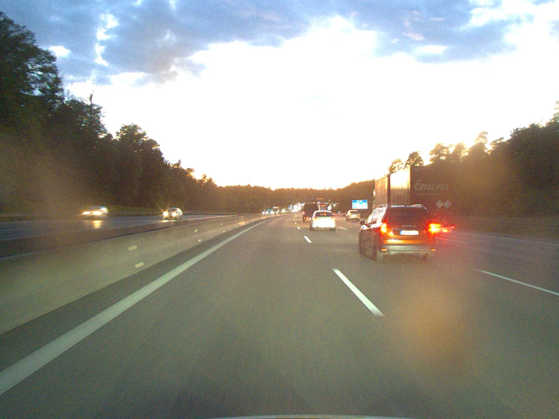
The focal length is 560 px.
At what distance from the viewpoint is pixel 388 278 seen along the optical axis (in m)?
12.7

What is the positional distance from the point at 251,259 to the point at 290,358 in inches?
448

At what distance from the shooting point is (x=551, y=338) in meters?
6.80

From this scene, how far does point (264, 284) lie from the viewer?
1170 centimetres

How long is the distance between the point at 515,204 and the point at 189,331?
6477cm

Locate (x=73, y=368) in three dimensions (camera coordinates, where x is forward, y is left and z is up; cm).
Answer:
(544, 197, -145)

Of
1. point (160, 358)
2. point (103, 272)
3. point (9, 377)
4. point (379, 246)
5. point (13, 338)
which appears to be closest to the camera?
point (9, 377)

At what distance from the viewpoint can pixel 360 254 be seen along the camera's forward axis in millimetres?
19543

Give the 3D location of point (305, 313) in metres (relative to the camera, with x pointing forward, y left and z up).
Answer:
(8.35, -0.39, -1.46)

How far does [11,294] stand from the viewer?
288 inches

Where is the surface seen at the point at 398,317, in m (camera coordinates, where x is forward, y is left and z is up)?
(8.11, -1.72, -1.48)

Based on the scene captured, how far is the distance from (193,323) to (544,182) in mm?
70984

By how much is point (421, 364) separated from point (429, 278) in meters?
7.58

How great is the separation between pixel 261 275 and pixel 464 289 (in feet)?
15.3

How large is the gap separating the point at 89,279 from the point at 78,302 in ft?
3.85

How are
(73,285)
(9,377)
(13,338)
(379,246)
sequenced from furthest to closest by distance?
1. (379,246)
2. (73,285)
3. (13,338)
4. (9,377)

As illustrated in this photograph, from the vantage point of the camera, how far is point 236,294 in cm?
1021

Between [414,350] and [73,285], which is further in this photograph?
[73,285]

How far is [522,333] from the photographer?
706 centimetres

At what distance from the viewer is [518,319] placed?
7977 mm

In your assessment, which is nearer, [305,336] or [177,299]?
[305,336]

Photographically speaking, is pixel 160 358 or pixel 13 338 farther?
pixel 13 338

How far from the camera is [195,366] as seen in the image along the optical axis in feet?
18.5
